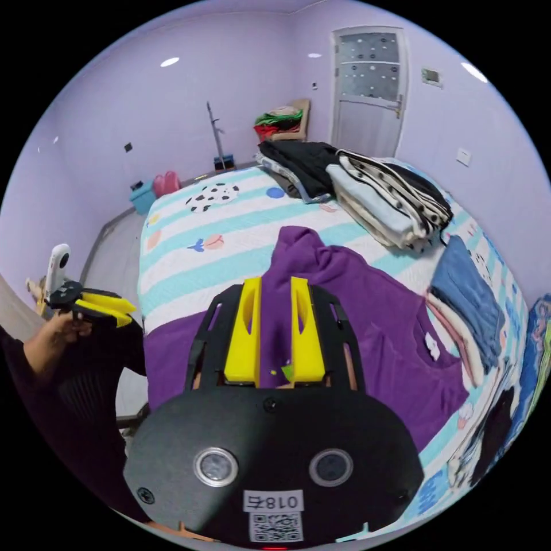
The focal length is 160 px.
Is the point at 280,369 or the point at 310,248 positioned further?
the point at 310,248

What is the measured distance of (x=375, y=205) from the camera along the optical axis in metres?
0.360

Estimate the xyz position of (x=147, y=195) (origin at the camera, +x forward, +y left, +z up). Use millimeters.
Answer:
(1493, 1653, 1098)

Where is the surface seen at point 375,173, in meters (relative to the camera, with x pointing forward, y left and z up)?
(0.353, -0.283, 0.313)

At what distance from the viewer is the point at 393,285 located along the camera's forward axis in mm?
320

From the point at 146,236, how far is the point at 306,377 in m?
0.620

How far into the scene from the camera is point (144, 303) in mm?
312

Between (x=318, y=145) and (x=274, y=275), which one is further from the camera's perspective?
(x=318, y=145)

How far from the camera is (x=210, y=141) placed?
1.550 metres

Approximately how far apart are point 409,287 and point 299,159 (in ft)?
1.742

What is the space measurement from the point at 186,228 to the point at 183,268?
0.507ft

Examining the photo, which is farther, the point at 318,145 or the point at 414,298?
the point at 318,145

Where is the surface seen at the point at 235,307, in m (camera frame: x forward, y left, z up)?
(0.091, 0.024, -0.015)

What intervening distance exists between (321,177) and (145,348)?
0.670 meters

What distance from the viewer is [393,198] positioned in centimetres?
34.4

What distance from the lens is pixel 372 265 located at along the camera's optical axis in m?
0.364

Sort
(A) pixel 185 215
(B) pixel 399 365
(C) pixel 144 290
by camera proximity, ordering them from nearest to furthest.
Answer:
1. (B) pixel 399 365
2. (C) pixel 144 290
3. (A) pixel 185 215

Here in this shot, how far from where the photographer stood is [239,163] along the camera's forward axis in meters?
1.936

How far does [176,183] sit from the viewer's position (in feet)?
5.545

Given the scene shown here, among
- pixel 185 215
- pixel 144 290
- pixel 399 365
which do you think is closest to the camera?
pixel 399 365

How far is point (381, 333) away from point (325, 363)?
268 millimetres

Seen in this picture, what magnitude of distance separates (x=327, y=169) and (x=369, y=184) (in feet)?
0.460

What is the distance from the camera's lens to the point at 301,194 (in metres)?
0.475
